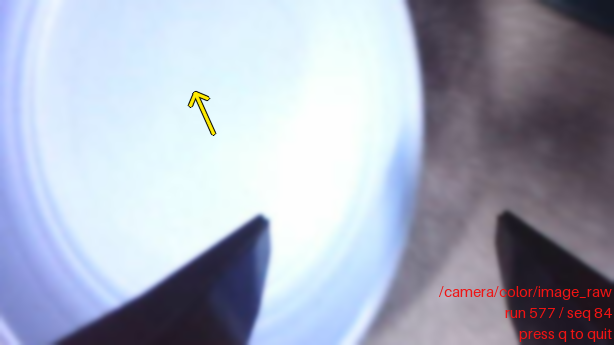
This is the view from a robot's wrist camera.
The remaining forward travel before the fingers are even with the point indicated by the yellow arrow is 8 centimetres.
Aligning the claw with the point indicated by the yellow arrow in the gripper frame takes 7 centimetres to the left and 1 centimetre up.
